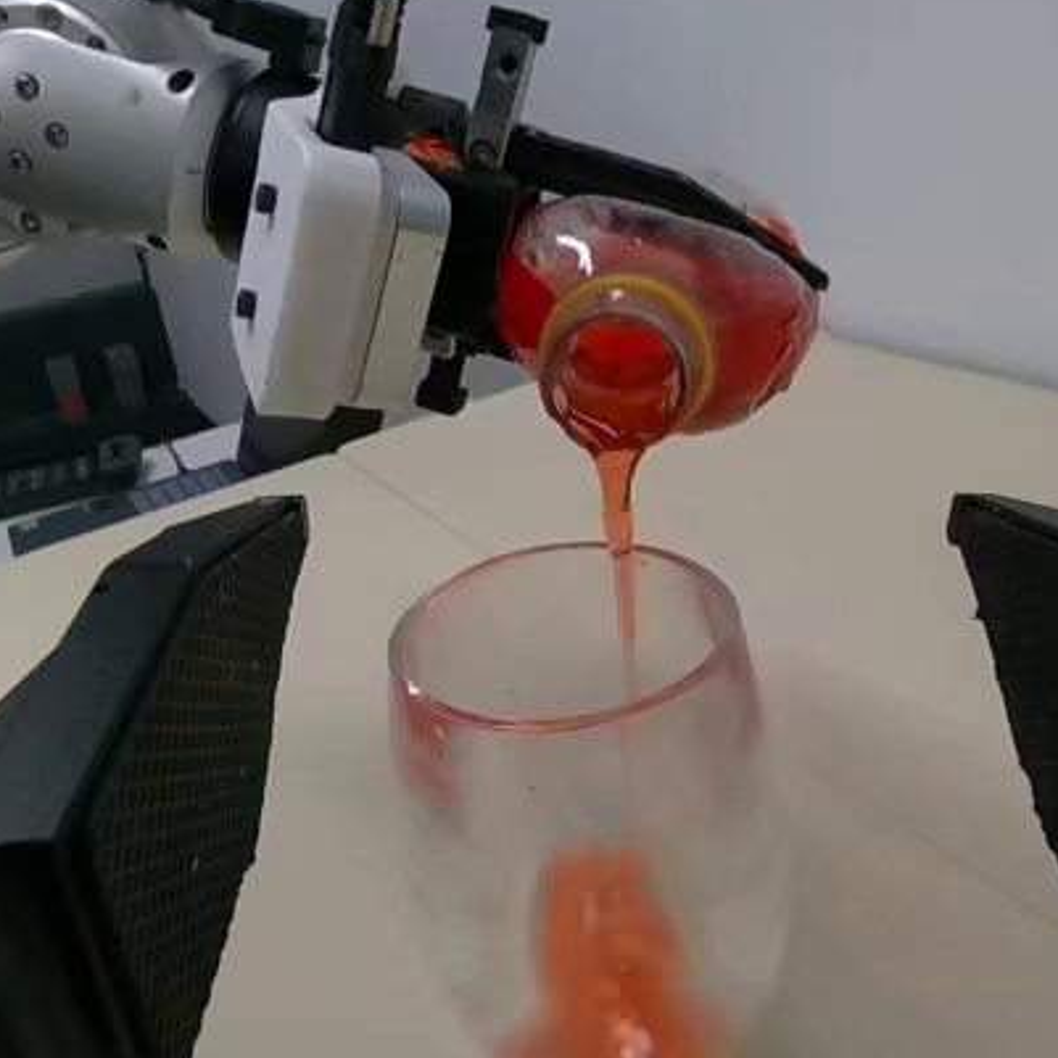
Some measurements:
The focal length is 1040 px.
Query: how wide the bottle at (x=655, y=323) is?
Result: 45mm.
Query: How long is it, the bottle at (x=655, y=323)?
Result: 66mm.
